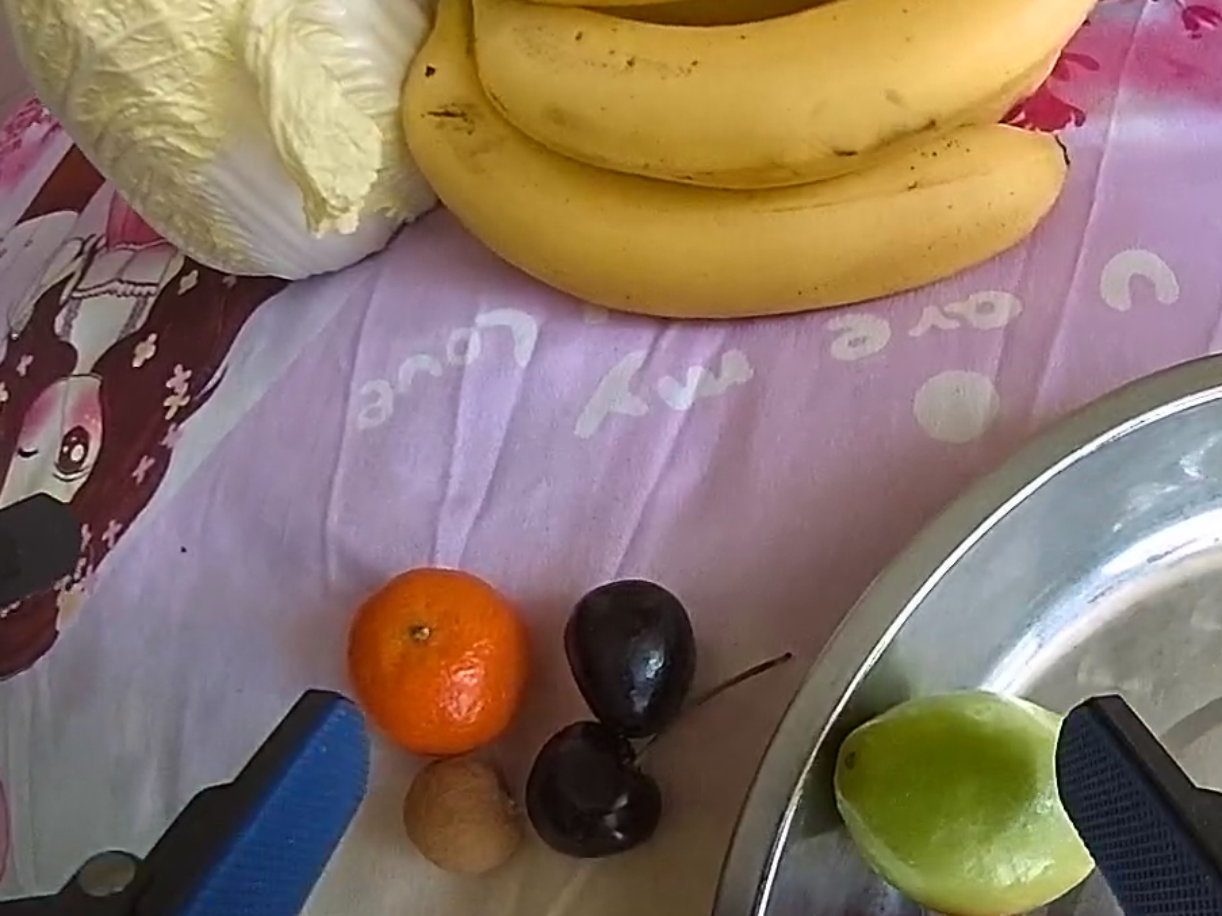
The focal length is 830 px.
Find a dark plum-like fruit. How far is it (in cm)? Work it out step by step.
Pixel: (625, 637)
Edge pixels: (606, 585), (664, 728)
Size in pixels = sqrt((664 - 606)^2 + (728 - 585)^2) = 154 px
True size: about 3.0 cm
Depth = focal length * true size / size in pixels = 830 * 3.0 / 154 = 16.2 cm
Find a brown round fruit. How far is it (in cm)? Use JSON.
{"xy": [460, 815], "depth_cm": 15.7}
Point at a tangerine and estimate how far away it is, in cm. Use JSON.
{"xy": [437, 656], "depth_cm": 15.8}
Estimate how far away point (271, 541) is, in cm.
21.2
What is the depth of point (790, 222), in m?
0.190
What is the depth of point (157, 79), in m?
0.141
